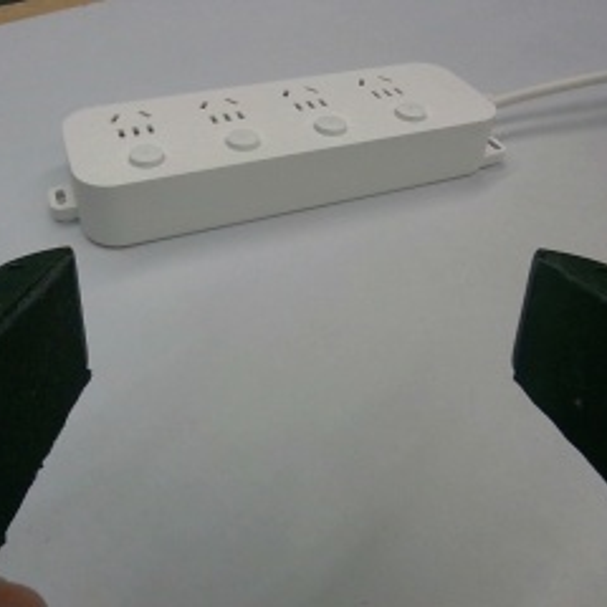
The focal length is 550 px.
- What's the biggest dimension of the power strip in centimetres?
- 19.3 cm
